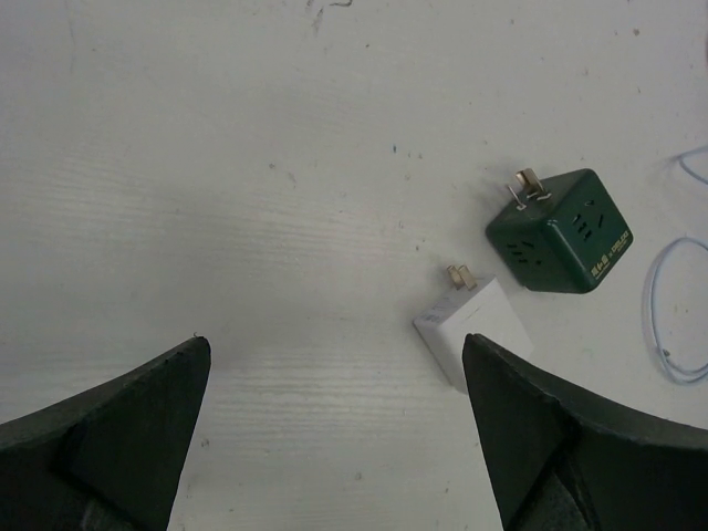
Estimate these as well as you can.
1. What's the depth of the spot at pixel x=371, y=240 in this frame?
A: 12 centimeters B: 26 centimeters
B
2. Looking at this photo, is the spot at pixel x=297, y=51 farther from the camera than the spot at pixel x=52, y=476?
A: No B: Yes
B
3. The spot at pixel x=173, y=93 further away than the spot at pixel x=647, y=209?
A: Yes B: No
B
